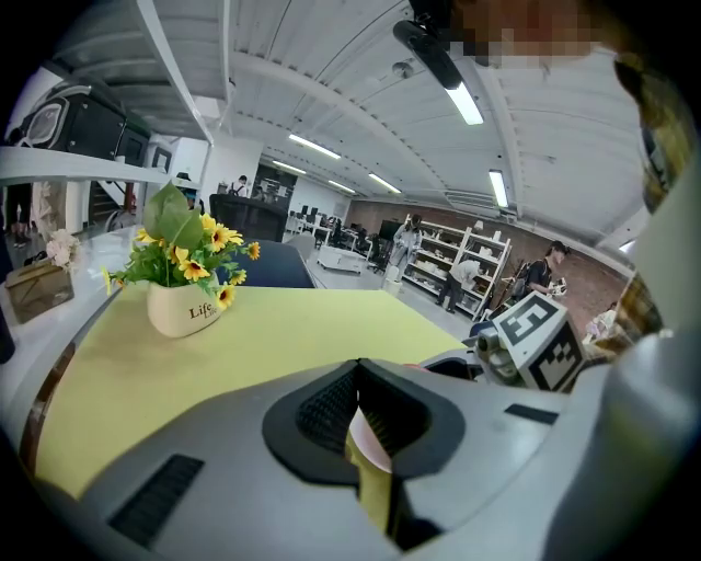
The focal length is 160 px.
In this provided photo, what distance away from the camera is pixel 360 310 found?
0.453 m

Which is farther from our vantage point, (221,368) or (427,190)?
(427,190)

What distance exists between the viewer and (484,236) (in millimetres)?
3342

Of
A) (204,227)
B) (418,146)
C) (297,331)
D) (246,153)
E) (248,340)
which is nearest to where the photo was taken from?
(204,227)

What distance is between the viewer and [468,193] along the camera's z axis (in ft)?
10.601

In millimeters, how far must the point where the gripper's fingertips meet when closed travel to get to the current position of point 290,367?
159

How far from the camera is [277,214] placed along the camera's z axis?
869 mm

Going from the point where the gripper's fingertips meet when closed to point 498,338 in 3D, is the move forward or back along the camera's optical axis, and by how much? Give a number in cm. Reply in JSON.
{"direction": "forward", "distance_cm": 2.3}

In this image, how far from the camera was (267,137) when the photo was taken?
3.460 meters

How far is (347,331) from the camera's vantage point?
1.119 feet

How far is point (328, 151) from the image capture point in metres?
3.063

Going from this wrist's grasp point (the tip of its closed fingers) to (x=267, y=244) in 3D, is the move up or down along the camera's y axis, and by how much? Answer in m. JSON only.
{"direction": "up", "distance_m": 0.195}

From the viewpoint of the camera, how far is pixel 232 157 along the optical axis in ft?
11.328

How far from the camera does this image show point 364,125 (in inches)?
84.47

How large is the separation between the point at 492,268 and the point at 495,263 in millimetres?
175

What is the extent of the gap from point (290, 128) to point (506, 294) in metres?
6.175

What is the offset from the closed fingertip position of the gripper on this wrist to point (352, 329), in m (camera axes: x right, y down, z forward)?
(-0.012, 0.060, 0.245)

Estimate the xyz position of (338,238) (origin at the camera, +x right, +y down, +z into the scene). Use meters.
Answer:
(-0.454, -1.217, 4.947)

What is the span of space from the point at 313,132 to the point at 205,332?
4.408 m

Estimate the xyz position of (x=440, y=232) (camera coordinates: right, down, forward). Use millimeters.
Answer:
(2401, -1252, 4180)

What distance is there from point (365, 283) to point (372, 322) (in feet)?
9.982

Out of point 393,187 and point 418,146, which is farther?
point 393,187

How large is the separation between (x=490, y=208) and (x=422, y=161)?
1915 mm

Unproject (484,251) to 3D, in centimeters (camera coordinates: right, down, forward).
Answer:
(295.8, -60.4, 315.2)

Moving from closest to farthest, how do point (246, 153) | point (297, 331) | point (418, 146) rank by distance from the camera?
point (297, 331)
point (418, 146)
point (246, 153)

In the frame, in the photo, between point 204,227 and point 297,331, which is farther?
point 297,331

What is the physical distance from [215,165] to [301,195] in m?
2.781
